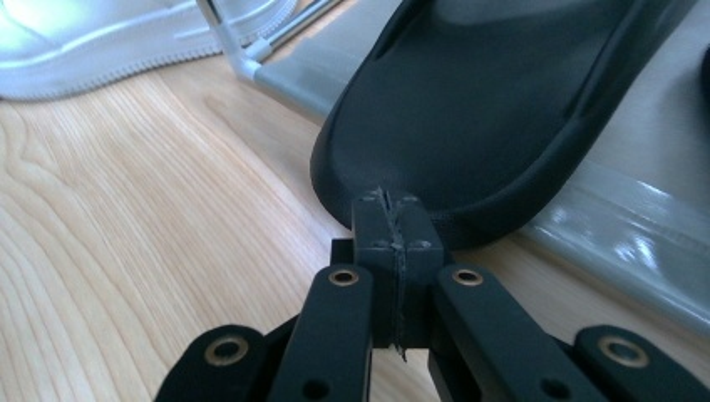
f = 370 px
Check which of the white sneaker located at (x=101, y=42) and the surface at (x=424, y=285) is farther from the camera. The white sneaker located at (x=101, y=42).
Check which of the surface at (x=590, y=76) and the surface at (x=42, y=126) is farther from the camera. The surface at (x=42, y=126).
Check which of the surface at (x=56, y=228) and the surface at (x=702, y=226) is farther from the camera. The surface at (x=56, y=228).
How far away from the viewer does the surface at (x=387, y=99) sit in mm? 147 mm.
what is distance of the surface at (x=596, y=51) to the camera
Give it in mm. 132 mm.
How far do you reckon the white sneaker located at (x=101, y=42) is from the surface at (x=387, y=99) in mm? 217 mm.
